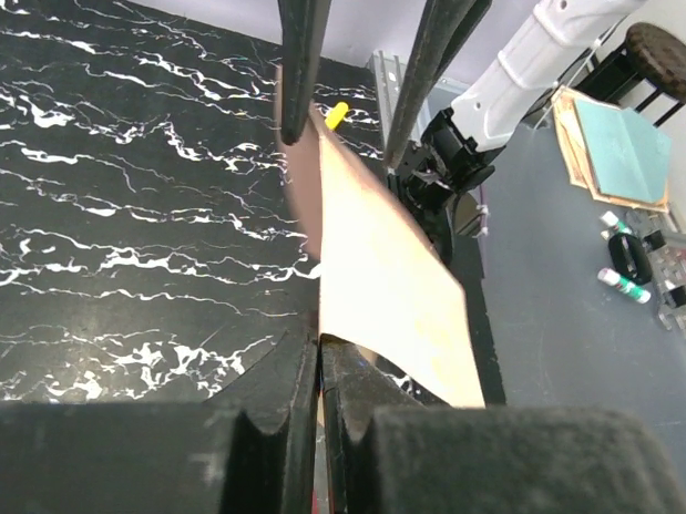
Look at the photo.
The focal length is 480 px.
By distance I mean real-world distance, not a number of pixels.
Find the distance between point (x=27, y=150) and point (x=560, y=154). Roughly is fine. Say it as you would aloud.
eighty-two centimetres
Find the distance between point (x=461, y=70) and point (x=405, y=40). Roughly is fine. Say it as you would aloud.
twelve centimetres
Find the distance between point (x=196, y=67) and point (x=466, y=175). Roughly is fine. Say it as you would aloud.
thirty-eight centimetres
Is point (x=482, y=444) set back farther from the camera than point (x=461, y=70)? Write 1 for yes and 0 for no.
0
